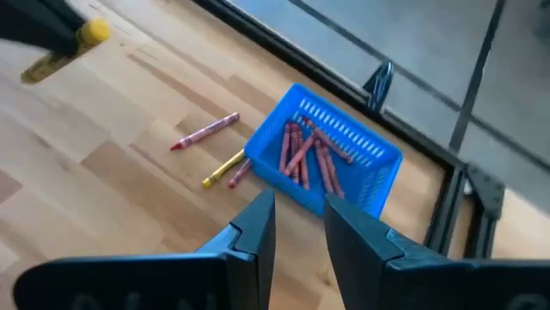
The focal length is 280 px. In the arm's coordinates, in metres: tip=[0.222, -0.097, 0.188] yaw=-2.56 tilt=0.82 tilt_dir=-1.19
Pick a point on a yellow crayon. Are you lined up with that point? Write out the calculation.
Yellow crayon: at (210, 180)
Where the gripper would land if lowered vertically: (250, 255)
Error right in the picture ≈ -0.048 m
Error up in the picture ≈ 0.077 m
Picture right, in the arm's axes = (cos(yaw), sin(yaw)) = (cos(-2.56), sin(-2.56)) = (-0.836, -0.549)
Picture up, in the arm's axes = (-sin(yaw), cos(yaw)) = (0.549, -0.836)
Move = error right · picture right + error up · picture up = -0.048 · (-0.836, -0.549) + 0.077 · (0.549, -0.836) = (0.082, -0.038) m
New position = tip + move = (0.222, -0.097) + (0.082, -0.038) = (0.304, -0.135) m
Distance to move = √(0.082² + (-0.038)²) = 0.090 m
Lined up (within 0.02 m)? 0.090 ≥ 0.02, so no
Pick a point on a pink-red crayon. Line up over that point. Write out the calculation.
Pink-red crayon: at (222, 123)
Where the gripper would land if lowered vertically: (250, 255)
Error right in the picture ≈ -0.043 m
Error up in the picture ≈ 0.153 m
Picture right, in the arm's axes = (cos(yaw), sin(yaw)) = (cos(-2.56), sin(-2.56)) = (-0.836, -0.549)
Picture up, in the arm's axes = (-sin(yaw), cos(yaw)) = (0.549, -0.836)
Move = error right · picture right + error up · picture up = -0.043 · (-0.836, -0.549) + 0.153 · (0.549, -0.836) = (0.120, -0.104) m
New position = tip + move = (0.222, -0.097) + (0.120, -0.104) = (0.342, -0.201) m
Distance to move = √(0.120² + (-0.104)²) = 0.159 m
Already lined up (within 0.02 m)? 0.159 ≥ 0.02, so no
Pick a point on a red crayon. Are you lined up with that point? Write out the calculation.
Red crayon: at (245, 168)
Where the gripper would land if lowered vertically: (250, 255)
Error right in the picture ≈ -0.011 m
Error up in the picture ≈ 0.096 m
Picture right, in the arm's axes = (cos(yaw), sin(yaw)) = (cos(-2.56), sin(-2.56)) = (-0.836, -0.549)
Picture up, in the arm's axes = (-sin(yaw), cos(yaw)) = (0.549, -0.836)
Move = error right · picture right + error up · picture up = -0.011 · (-0.836, -0.549) + 0.096 · (0.549, -0.836) = (0.062, -0.074) m
New position = tip + move = (0.222, -0.097) + (0.062, -0.074) = (0.284, -0.171) m
Distance to move = √(0.062² + (-0.074)²) = 0.097 m
Lined up (within 0.02 m)? 0.097 ≥ 0.02, so no
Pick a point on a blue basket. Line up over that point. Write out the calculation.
Blue basket: at (365, 176)
Where the gripper would land if lowered vertically: (250, 255)
Error right in the picture ≈ 0.142 m
Error up in the picture ≈ 0.097 m
Picture right, in the arm's axes = (cos(yaw), sin(yaw)) = (cos(-2.56), sin(-2.56)) = (-0.836, -0.549)
Picture up, in the arm's axes = (-sin(yaw), cos(yaw)) = (0.549, -0.836)
Move = error right · picture right + error up · picture up = 0.142 · (-0.836, -0.549) + 0.097 · (0.549, -0.836) = (-0.065, -0.159) m
New position = tip + move = (0.222, -0.097) + (-0.065, -0.159) = (0.157, -0.256) m
Distance to move = √((-0.065)² + (-0.159)²) = 0.172 m
Already lined up (within 0.02 m)? 0.172 ≥ 0.02, so no
